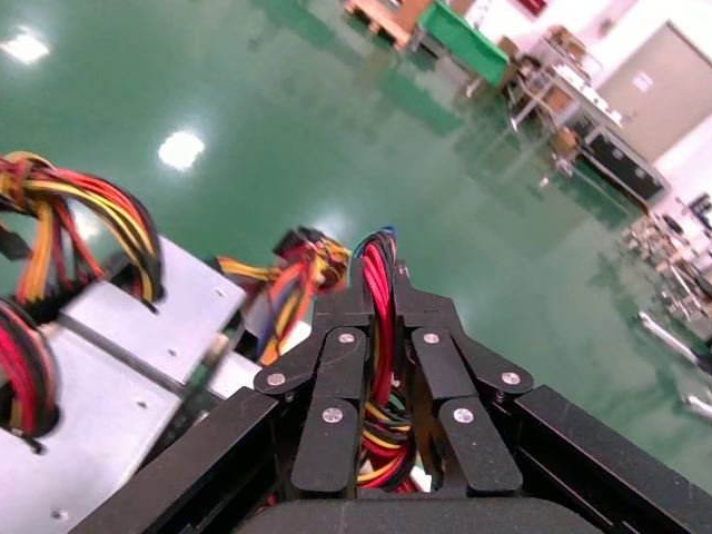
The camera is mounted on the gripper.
> how far away is the spot at (704,55) from the camera in this shot
21.1ft
> Estimate the true distance between the spot at (413,30) and the spot at (704,55).
14.0ft
> Tell me how far into the scene the spot at (107,340) sits, measured from the camera.
0.7ft
> For this image, determine the depth of the spot at (554,26).
21.2ft
